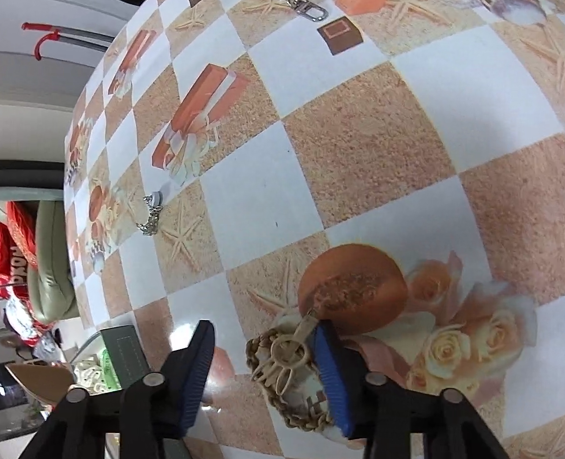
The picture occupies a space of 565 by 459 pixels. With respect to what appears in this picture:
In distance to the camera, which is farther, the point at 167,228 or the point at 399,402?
the point at 167,228

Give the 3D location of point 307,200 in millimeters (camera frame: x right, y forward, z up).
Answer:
(12, 130, 14)

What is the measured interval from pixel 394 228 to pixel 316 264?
1.60 inches

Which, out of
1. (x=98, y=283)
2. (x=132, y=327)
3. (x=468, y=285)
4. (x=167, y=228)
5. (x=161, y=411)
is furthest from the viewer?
(x=98, y=283)

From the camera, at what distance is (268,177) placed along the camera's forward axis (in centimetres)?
14.2

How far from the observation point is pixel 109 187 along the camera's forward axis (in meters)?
0.248

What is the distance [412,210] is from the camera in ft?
0.343

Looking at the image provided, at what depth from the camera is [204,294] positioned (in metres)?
0.166

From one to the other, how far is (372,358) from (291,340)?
4.0 centimetres

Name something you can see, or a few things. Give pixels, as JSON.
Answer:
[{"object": "woven beige bracelet", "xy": [286, 357]}, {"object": "small silver chain", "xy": [149, 216]}]

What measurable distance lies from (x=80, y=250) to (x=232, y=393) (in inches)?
11.93

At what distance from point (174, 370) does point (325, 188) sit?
3.91 inches

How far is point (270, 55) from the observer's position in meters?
0.142

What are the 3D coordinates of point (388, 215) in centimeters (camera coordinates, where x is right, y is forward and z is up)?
(4.5, 11.0, 0.7)

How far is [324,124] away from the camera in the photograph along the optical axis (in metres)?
0.126

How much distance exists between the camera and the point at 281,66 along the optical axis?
0.453 ft

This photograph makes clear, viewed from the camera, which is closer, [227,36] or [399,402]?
[399,402]

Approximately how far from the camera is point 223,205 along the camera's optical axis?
0.158 meters
